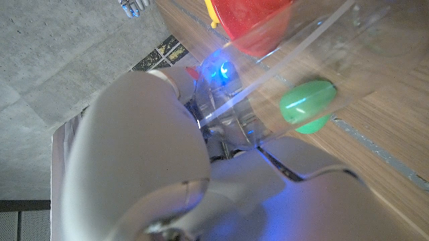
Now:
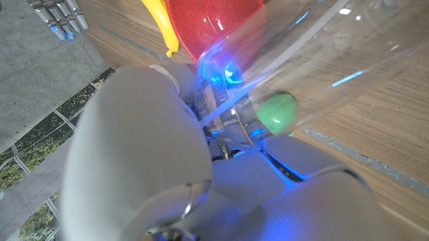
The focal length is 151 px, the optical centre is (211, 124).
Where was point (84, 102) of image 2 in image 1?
[150, 64]
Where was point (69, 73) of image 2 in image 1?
[141, 38]
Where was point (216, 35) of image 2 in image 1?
[251, 7]
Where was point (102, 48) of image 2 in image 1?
[165, 16]
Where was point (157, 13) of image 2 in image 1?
out of view
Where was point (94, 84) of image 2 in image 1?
[158, 50]
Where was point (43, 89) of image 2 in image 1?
[124, 51]
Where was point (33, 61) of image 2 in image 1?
[119, 27]
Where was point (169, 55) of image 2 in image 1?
[214, 26]
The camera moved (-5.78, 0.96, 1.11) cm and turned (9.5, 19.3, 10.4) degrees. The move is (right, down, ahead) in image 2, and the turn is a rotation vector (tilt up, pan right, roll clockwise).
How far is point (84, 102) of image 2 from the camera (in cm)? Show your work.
Match in image 1: (150, 64)
Lens distortion: small, but non-square pixels can throw off triangulation
Depth by eye ≈ 74.2 cm
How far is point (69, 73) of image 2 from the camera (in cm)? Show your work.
Match in image 1: (141, 38)
Lens distortion: small, but non-square pixels can throw off triangulation
Depth by eye ≈ 72.7 cm
